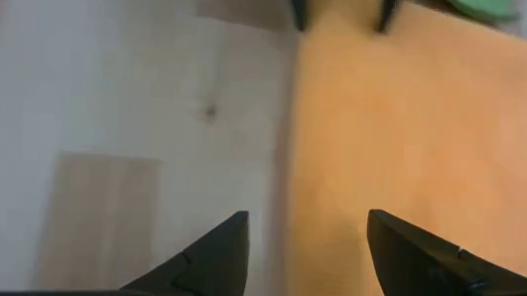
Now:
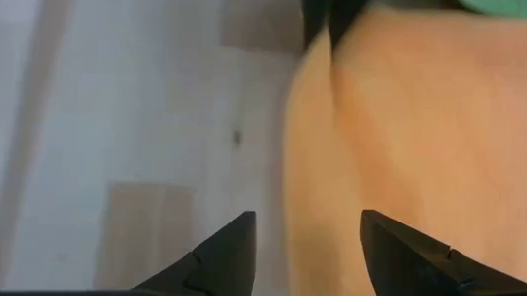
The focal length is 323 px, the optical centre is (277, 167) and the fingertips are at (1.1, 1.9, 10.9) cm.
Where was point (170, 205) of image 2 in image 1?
[131, 182]
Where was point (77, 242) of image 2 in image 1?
[14, 224]
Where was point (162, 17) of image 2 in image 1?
out of view
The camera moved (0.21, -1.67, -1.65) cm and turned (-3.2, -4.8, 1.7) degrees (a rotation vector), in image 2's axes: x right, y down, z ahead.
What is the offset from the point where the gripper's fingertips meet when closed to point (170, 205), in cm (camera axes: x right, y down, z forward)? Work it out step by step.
Same point in image 1: (131, 182)
Lens distortion: small
Corrected for the turn = (131, 182) rotated by (3.2, 4.8, -1.7) degrees = (163, 168)
Shift in y = 168 - 205 = -37 px
Pixels from centre = 168 - 167 = 1 px
Depth = (focal length * move down - pixels from centre * move ahead) / shift = (323 * (-1.67) - 1 * (-1.65)) / (-37) = (-539.41 - (-1.65)) / (-37) = -537.76 / (-37) = 14.5 cm
Right of the camera = (x - centre x) * depth / focal length = (170 - 277) * 14.5 / 323 = -4.8 cm
Down from the camera = (y - centre y) * depth / focal length = (205 - 167) * 14.5 / 323 = 1.7 cm
Offset = (right, down, depth) - fingertips = (-4.8, 1.7, 14.5) - (1.1, 1.9, 10.9) = (-5.9, -0.2, 3.6) cm
Between the fingers? no
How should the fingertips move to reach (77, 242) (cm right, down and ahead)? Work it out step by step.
Same point in image 1: (14, 224)
Lens distortion: small
Corrected for the turn = (14, 224) rotated by (3.2, 4.8, -1.7) degrees = (60, 210)
Shift in y = 210 - 242 = -32 px
Pixels from centre = 210 - 167 = 43 px
Depth = (focal length * move down - pixels from centre * move ahead) / shift = (323 * (-1.67) - 43 * (-1.65)) / (-32) = (-539.41 - (-70.95)) / (-32) = -468.46 / (-32) = 14.6 cm
Right of the camera = (x - centre x) * depth / focal length = (77 - 277) * 14.6 / 323 = -9.0 cm
Down from the camera = (y - centre y) * depth / focal length = (242 - 167) * 14.6 / 323 = 3.4 cm
Offset = (right, down, depth) - fingertips = (-9.0, 3.4, 14.6) - (1.1, 1.9, 10.9) = (-10.1, 1.5, 3.7) cm
Between the fingers? no
